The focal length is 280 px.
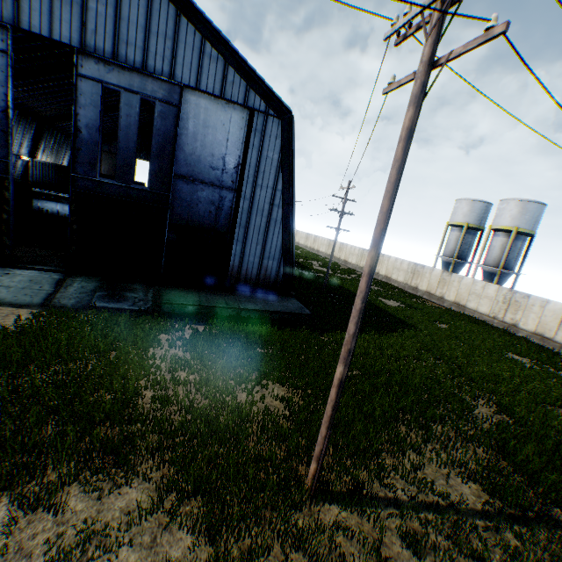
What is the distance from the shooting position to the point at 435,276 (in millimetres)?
31469

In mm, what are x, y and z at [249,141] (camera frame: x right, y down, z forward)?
(-1777, -7933, 16016)

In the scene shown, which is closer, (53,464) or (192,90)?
(53,464)

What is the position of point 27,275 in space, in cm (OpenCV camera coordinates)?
(-1218, -27, 1351)

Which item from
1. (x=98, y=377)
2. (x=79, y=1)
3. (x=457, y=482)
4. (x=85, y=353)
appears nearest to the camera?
(x=457, y=482)

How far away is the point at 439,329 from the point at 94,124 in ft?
79.5

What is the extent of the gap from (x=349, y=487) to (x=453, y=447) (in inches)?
162

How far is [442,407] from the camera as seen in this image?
9.91 metres

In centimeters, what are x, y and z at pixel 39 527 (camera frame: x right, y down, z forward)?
(-400, 409, 466)

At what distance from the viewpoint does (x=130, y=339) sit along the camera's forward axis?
10.5m

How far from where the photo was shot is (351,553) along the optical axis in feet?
17.1

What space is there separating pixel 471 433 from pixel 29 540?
441 inches

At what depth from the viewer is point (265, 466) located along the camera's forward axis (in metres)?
6.39

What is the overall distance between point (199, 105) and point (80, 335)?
41.3ft

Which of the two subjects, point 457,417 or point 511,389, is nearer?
point 457,417

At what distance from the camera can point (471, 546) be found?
18.0ft

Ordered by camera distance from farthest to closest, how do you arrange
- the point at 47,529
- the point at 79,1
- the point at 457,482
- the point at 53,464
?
1. the point at 79,1
2. the point at 457,482
3. the point at 53,464
4. the point at 47,529

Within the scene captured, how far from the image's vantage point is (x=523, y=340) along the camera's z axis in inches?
869

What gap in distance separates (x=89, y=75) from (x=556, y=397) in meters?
26.3

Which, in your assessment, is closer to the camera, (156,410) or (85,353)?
(156,410)

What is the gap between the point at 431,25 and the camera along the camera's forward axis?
4.32m

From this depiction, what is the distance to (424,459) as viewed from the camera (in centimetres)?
791

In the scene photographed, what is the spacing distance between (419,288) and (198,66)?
100 feet
